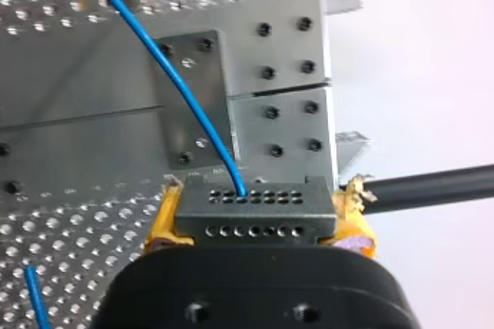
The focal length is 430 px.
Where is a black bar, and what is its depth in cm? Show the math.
Position in the image: (425, 189)
Endpoints: (459, 169), (464, 200)
Apparent size = sqrt((464 - 459)^2 + (200 - 169)^2) = 31 px
Real size: about 2.9 cm
Distance = focal length * real size / apparent size = 430 * 2.9 / 31 = 40.2 cm
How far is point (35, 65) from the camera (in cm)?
32.3
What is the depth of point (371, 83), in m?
0.375
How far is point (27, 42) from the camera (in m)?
0.320
